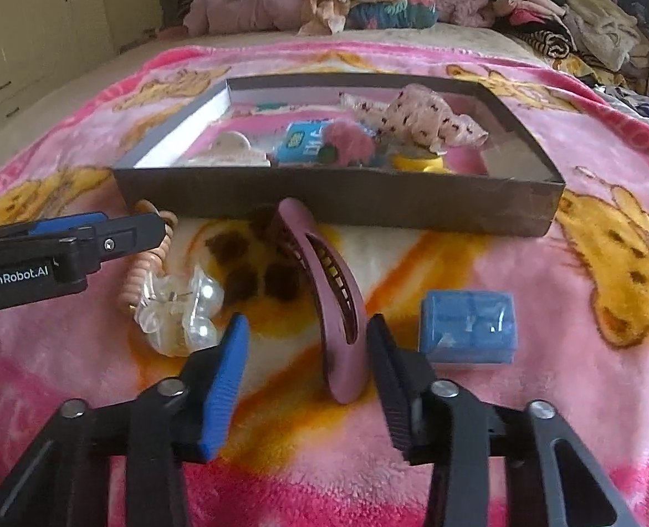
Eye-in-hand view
What is the distance between the camera and the mauve hair clip @ (326, 285) (cm)?
Answer: 14.3
What is the distance between the camera and the small blue box @ (468, 327) (cm)?
Answer: 13.2
What is the distance between the camera and the dark shallow box @ (338, 202) (cm)?
Answer: 19.2
What is the distance between the camera and the surface at (550, 75) (cm)?
Answer: 48.0
What is the distance between the camera and the surface at (339, 264) (cm)?
Answer: 16.3
What is the distance between the camera and the spotted scrunchie @ (415, 112) (cm)?
Answer: 20.5
